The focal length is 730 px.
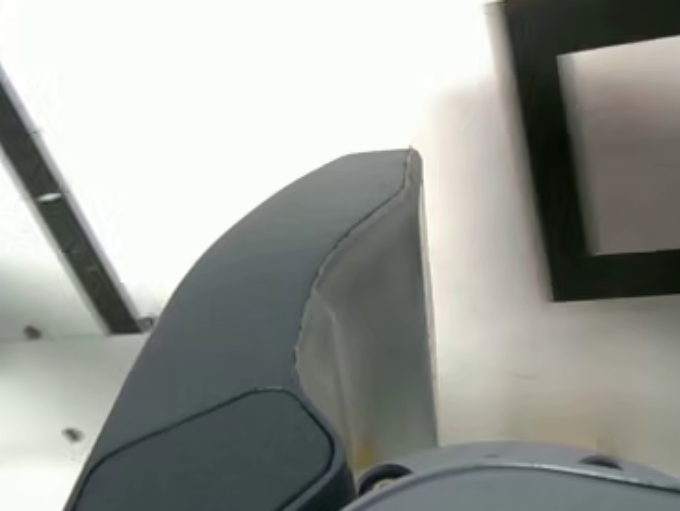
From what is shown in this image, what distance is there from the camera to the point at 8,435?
39.4 centimetres

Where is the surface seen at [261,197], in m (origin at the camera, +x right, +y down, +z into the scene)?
(-0.027, -0.020, 0.258)

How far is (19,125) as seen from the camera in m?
0.271

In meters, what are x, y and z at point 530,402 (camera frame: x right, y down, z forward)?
(0.074, 0.057, 0.279)

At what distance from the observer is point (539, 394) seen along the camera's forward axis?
276mm

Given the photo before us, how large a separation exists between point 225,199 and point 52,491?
0.241 m

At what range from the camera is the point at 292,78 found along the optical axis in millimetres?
228

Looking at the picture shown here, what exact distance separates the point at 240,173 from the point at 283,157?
0.060ft

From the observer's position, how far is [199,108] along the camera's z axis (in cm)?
24.5

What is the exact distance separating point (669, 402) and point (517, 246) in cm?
8.7

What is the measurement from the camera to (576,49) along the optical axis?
0.645ft

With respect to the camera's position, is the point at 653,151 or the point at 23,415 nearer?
the point at 653,151

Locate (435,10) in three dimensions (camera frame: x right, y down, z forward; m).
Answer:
(0.027, -0.070, 0.202)

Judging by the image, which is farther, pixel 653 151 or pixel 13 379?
pixel 13 379

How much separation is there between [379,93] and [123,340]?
17.0cm

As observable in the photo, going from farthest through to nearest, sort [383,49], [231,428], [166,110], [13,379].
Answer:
[13,379], [166,110], [383,49], [231,428]

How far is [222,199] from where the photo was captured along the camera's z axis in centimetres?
26.4

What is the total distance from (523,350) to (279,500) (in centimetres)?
21.1

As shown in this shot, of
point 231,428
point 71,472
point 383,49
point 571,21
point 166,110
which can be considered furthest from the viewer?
point 71,472

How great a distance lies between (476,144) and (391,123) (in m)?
0.028

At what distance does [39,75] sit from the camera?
0.838ft

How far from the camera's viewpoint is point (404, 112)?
0.224m

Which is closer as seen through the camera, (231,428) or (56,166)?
(231,428)
